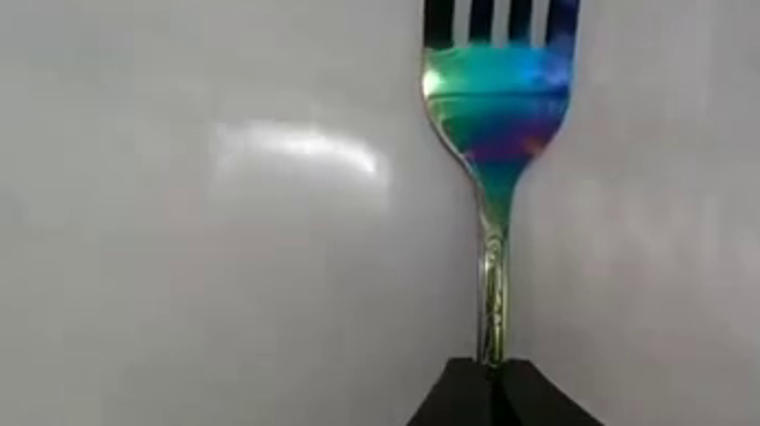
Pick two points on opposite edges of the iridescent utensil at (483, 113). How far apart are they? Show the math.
Physical span ≈ 2.1 cm
Endpoints: (426, 109), (562, 120)
Span in the image = √((562 - 426)² + (120 - 109)²) = 136 px
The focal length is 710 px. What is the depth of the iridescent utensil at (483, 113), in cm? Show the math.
Distance from the camera = focal length × physical span / span in the image = 710 × 2.1 / 136 = 11.0 cm
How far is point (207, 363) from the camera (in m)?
0.109
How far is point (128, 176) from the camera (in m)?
0.109
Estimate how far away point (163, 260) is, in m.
0.109
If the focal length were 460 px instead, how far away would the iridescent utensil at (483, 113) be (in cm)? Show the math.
Distance from the camera = focal length × physical span / span in the image = 460 × 2.1 / 136 = 7.1 cm
